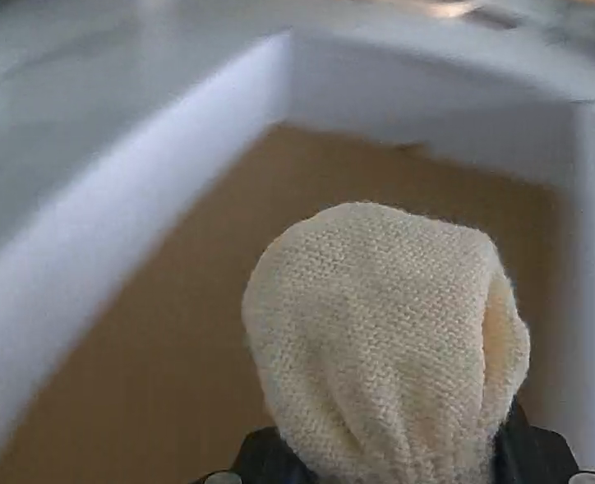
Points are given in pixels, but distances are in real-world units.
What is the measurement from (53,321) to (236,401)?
12.7 centimetres

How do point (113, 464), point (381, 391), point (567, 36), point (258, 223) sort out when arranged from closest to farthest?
1. point (381, 391)
2. point (113, 464)
3. point (258, 223)
4. point (567, 36)

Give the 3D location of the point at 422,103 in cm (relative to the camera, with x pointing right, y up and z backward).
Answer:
(10.7, 12.4, -42.7)

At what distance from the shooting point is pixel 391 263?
9.3 cm

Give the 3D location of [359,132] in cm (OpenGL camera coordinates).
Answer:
(5.7, 10.4, -47.1)

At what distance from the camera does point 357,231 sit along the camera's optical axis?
0.098m

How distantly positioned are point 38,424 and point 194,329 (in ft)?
0.406

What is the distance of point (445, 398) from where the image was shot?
3.25 inches

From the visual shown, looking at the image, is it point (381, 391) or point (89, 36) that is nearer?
point (381, 391)

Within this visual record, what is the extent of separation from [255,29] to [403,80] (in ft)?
6.592

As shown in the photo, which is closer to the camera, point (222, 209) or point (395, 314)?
point (395, 314)

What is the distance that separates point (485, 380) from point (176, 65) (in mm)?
2133

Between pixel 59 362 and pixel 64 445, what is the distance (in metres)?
0.059

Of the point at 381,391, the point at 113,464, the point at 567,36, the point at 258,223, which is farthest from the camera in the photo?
the point at 567,36

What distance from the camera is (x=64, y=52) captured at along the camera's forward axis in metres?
2.279

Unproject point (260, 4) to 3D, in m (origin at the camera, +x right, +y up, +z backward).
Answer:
(-0.243, 1.248, -2.479)

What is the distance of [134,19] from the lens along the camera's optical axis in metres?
2.481

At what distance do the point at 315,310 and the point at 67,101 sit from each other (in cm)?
209.3

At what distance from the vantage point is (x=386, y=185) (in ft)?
1.402

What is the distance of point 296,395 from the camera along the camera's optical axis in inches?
3.53

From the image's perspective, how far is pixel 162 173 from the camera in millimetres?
369

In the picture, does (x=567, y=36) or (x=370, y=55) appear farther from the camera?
(x=567, y=36)

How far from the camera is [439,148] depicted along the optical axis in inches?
17.56
